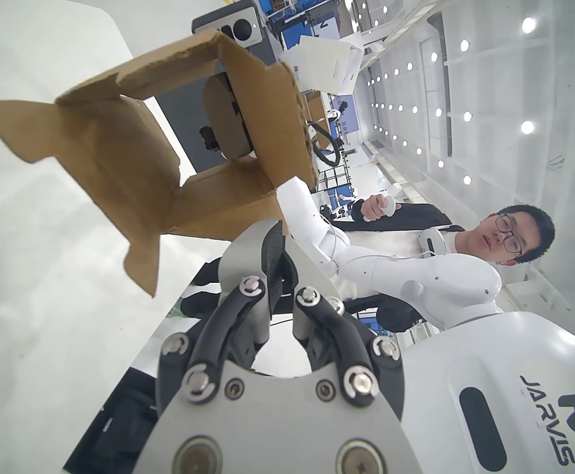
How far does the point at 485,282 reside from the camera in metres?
0.335

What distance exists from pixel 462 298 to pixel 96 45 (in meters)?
0.825

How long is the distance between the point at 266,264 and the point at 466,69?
6296 mm

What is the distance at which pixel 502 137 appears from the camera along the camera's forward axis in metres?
3.583

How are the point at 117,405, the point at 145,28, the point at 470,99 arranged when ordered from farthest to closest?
the point at 470,99
the point at 145,28
the point at 117,405

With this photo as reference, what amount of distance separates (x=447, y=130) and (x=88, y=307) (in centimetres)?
689.6

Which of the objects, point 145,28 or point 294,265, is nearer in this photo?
point 294,265

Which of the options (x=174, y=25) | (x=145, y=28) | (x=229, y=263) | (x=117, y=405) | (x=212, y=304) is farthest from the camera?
(x=174, y=25)

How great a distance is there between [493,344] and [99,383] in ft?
1.692

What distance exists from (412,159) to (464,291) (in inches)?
294.20

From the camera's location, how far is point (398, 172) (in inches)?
258.06

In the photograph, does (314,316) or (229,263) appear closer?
(314,316)

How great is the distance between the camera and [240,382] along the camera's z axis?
0.061 meters

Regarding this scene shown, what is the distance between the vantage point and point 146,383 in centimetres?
70.7

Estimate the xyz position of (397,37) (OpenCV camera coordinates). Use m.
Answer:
(3.150, -5.462, 5.358)

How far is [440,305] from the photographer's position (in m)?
0.370

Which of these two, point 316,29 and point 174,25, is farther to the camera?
point 316,29

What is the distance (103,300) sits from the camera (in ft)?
1.078

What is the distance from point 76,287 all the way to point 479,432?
0.507 meters

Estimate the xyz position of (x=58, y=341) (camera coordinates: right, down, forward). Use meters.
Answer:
(-0.298, 0.136, 0.263)

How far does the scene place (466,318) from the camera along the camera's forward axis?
32.5cm

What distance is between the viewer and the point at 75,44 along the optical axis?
13.42 inches

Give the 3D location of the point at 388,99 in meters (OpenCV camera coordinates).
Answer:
(3.411, -4.436, 6.542)
